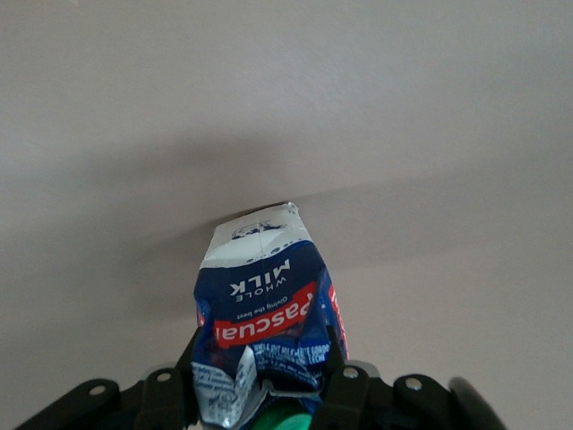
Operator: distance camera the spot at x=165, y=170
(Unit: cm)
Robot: 30.1cm
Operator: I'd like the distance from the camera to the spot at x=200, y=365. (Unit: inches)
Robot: 5.0in
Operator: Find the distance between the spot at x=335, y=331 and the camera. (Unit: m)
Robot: 0.146m
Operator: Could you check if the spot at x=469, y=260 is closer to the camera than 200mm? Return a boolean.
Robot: false
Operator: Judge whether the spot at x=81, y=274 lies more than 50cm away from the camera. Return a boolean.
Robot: false
